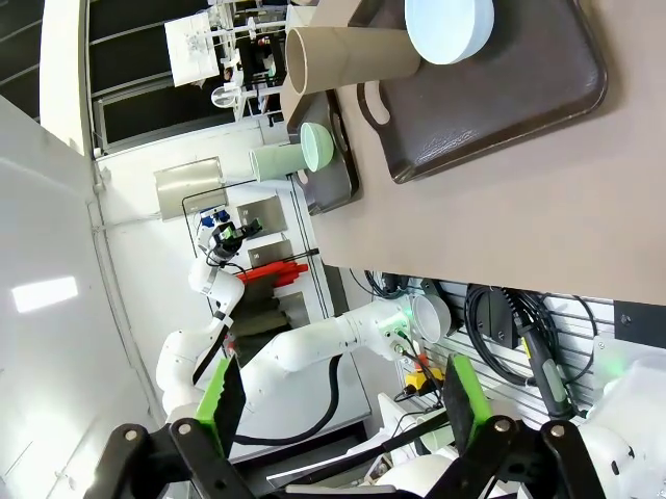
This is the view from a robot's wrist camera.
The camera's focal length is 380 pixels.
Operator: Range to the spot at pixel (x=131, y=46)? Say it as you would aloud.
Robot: Four hundred four centimetres.
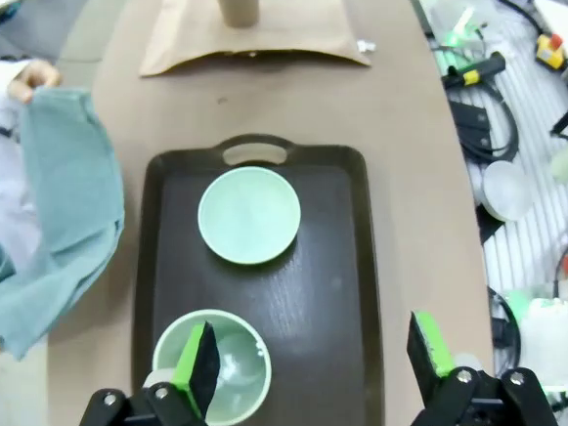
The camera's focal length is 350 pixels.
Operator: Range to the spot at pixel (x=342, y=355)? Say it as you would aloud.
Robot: Thirty-nine centimetres.
